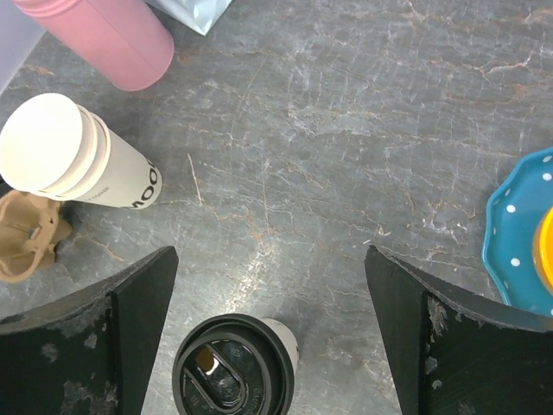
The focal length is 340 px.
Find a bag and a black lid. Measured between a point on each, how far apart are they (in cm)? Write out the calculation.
Bag: pixel (199, 15), depth ≈ 42.0 cm
Black lid: pixel (233, 367), depth ≈ 22.4 cm
Gap in the image plane ≈ 35.5 cm
Depth gap = 42.0 − 22.4 = 19.6 cm
Distance = √(gap in the image plane² + depth gap²) = √(35.5² + 19.6²) = 40.6 cm
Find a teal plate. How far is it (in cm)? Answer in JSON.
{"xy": [519, 203], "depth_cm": 30.6}
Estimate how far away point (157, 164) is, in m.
0.42
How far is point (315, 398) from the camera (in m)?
0.32
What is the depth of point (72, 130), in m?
0.28
